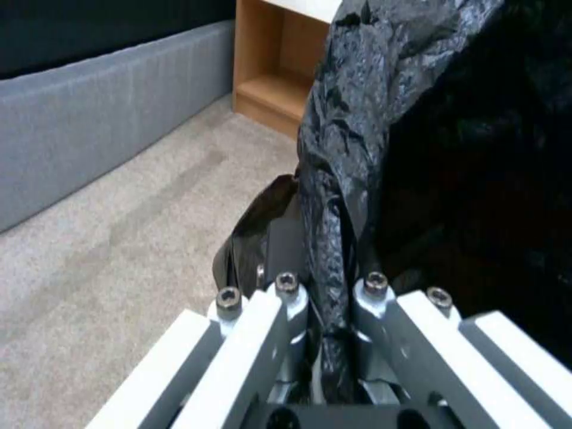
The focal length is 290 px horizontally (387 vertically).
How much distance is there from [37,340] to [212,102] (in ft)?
2.349

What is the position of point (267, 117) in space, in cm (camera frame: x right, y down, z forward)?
(-5.6, -23.4, 94.5)

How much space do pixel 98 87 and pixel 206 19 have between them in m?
0.402

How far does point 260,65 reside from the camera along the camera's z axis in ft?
3.374

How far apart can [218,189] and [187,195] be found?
73mm

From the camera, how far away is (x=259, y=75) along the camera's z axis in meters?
1.047

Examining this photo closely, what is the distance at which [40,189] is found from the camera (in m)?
0.561

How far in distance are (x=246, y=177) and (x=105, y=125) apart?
0.329 meters

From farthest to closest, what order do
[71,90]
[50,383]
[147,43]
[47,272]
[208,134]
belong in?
[208,134] → [147,43] → [71,90] → [47,272] → [50,383]

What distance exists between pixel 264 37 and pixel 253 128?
0.259m

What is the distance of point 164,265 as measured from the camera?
0.541 meters

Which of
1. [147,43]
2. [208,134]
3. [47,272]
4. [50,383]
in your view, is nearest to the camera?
[50,383]

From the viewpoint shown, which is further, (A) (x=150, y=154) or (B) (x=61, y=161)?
(A) (x=150, y=154)

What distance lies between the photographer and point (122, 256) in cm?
53.9

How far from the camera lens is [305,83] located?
107.3 centimetres

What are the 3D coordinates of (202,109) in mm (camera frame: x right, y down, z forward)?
(-269, -254, 947)

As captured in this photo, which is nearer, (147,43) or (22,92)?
(22,92)

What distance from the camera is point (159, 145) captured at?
2.594ft

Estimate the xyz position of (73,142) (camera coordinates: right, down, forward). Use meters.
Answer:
(-0.433, -0.109, 0.594)

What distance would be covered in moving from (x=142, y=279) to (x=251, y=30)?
0.681 metres

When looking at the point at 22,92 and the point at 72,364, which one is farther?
the point at 22,92

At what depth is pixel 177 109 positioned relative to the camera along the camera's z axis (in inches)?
33.07

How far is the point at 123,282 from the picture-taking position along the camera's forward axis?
504mm
